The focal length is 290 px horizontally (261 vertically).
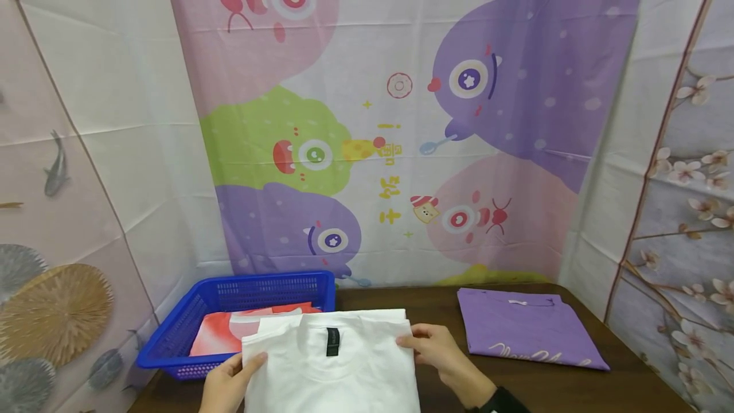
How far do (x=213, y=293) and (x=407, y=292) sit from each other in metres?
0.53

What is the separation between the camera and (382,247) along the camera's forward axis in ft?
2.65

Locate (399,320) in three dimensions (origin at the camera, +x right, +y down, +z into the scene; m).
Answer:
(0.048, 0.202, 0.466)

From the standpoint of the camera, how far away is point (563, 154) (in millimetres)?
687

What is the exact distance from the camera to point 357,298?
0.83 m

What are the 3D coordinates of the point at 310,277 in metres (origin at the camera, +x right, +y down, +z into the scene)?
(-0.159, 0.208, 0.766)

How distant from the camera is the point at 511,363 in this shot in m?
0.60

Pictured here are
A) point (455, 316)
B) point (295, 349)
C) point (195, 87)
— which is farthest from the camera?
point (455, 316)

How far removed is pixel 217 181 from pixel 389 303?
58.4 cm

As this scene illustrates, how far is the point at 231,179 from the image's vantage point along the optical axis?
716mm

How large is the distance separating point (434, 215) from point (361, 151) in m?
0.27

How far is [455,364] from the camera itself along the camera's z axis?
37.4 cm

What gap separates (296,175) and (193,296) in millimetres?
396

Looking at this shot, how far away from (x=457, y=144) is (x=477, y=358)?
52.9 cm

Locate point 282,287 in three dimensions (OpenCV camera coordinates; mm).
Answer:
(-235, 239, 777)

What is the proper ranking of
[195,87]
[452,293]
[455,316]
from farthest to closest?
1. [452,293]
2. [455,316]
3. [195,87]

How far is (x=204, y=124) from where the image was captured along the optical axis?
2.180ft

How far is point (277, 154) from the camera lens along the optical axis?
2.232 feet

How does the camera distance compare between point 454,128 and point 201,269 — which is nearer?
point 454,128

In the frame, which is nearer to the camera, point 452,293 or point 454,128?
point 454,128

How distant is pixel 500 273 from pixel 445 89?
0.60 m

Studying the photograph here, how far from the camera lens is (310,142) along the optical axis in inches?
26.50

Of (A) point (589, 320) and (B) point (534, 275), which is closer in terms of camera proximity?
(A) point (589, 320)
